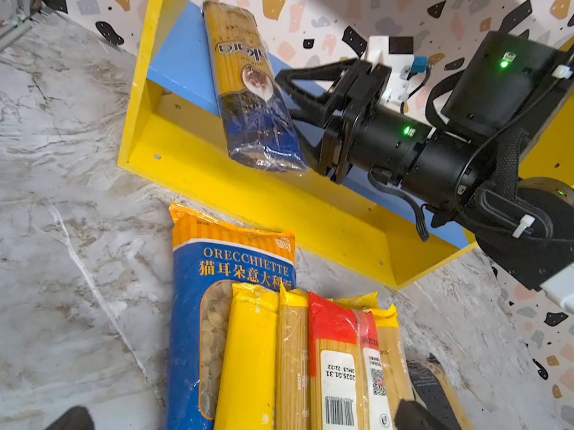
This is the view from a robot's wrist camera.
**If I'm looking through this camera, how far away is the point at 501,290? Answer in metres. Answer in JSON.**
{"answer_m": 0.906}

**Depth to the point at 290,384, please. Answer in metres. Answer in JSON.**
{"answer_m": 0.272}

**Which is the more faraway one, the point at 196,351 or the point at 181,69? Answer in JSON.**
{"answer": "point at 181,69"}

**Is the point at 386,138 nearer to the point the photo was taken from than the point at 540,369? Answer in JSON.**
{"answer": true}

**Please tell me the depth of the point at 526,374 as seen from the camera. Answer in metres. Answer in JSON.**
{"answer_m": 0.670}

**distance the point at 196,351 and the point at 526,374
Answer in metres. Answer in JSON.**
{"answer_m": 0.723}

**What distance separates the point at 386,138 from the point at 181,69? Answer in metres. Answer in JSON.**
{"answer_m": 0.226}

